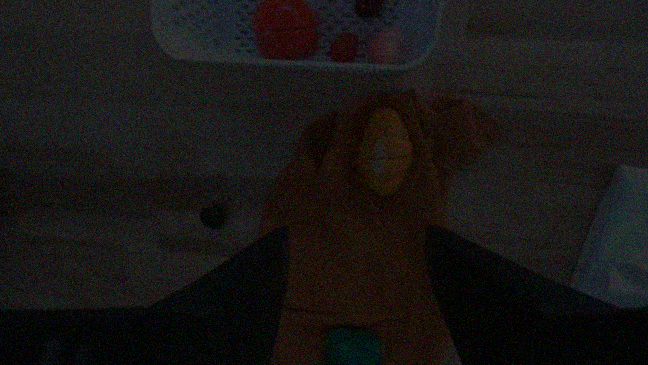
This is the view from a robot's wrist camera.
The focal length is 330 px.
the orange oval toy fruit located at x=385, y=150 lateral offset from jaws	right 1.3 in
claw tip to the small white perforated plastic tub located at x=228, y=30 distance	10.5 in
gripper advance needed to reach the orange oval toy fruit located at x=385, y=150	6.2 in
